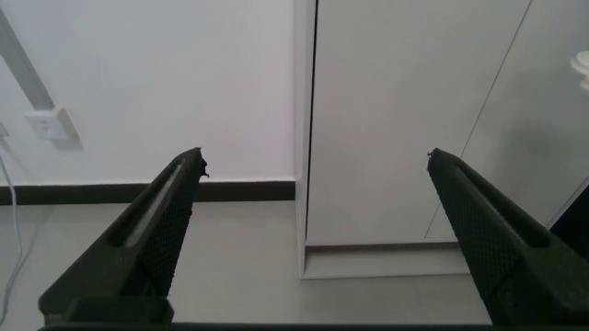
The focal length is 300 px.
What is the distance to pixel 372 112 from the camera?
0.352m

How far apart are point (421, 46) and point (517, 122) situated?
174 mm

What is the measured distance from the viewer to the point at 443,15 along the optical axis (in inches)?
11.46

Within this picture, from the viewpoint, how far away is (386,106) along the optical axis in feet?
1.141

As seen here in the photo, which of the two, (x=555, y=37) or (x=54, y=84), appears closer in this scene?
(x=555, y=37)

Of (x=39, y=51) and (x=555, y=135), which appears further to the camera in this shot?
(x=39, y=51)

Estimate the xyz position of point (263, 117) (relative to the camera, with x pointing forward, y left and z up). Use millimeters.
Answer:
(591, 55, 105)

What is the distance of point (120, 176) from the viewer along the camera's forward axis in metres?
0.656

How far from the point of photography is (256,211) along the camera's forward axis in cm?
68.7

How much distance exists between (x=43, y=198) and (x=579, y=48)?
95.9cm

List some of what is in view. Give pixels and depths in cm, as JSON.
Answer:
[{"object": "floor", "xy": [238, 248], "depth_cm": 61.9}]

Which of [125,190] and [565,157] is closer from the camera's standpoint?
[565,157]

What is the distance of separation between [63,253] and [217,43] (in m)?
0.527

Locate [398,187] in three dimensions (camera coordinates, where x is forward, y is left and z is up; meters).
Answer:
(0.430, -0.155, -0.025)

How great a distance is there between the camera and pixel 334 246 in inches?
23.94

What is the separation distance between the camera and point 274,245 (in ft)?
2.053

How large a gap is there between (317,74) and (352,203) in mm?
207

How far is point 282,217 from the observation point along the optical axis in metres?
0.677
